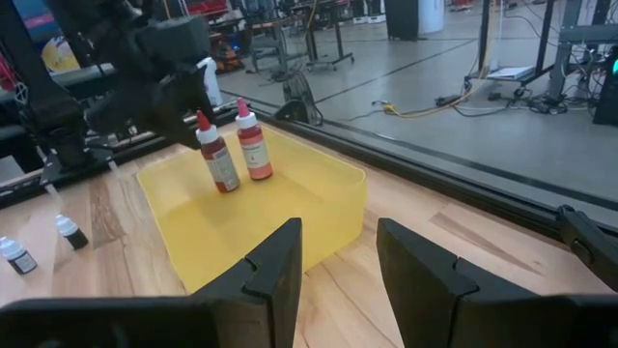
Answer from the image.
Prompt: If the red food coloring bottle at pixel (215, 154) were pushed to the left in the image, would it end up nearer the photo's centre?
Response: no

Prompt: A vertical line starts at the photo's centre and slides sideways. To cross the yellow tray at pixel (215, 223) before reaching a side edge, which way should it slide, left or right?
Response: left

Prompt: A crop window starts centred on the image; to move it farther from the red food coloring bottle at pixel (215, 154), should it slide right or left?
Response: right

